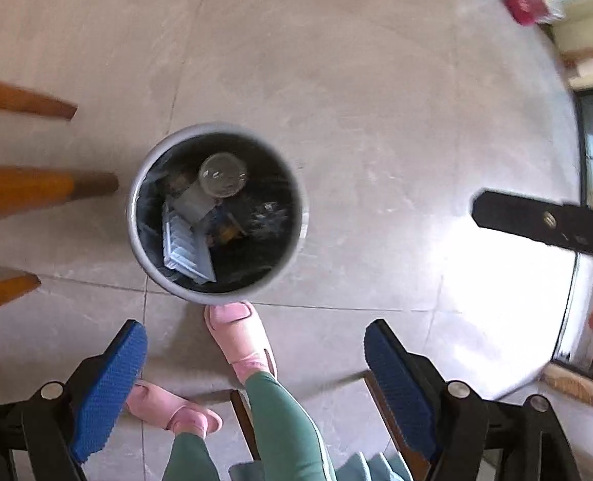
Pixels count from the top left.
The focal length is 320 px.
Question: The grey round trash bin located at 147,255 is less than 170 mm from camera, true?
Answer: No

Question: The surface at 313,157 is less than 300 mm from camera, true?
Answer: No

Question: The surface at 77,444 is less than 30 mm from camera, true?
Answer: No

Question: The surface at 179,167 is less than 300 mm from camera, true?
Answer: No

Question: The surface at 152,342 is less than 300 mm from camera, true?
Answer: No

